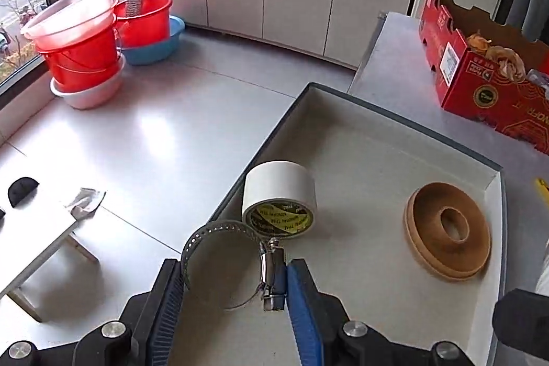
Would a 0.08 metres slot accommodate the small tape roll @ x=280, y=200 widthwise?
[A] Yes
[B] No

[A] Yes

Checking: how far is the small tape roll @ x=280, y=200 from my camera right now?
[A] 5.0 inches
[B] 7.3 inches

[B] 7.3 inches

